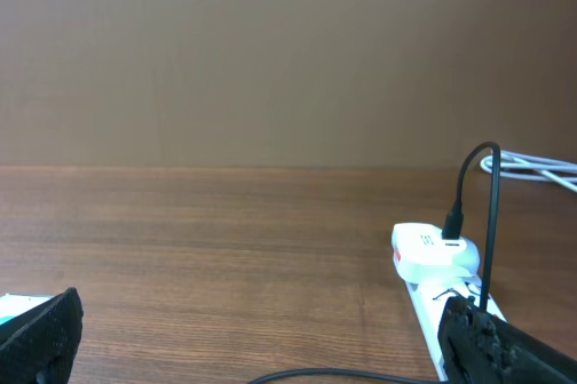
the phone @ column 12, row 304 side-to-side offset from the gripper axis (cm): 24.1 to the left
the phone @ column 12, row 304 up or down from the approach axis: down
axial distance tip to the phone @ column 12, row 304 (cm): 19.7
